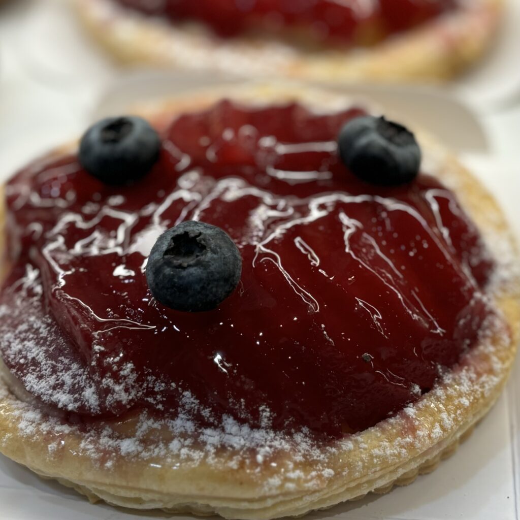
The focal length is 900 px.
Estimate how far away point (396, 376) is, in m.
0.158
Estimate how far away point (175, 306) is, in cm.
15.1
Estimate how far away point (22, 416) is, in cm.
15.8
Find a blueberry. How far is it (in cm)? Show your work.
Pixel: (193, 267)
Edge pixels: (149, 287), (236, 247)
Size in the image = sqrt((236 - 149)**2 + (287 - 247)**2) = 96 px
Real size ~ 1.6 cm
Distance from the camera = focal length * real size / size in the image = 900 * 1.6 / 96 = 15.0 cm
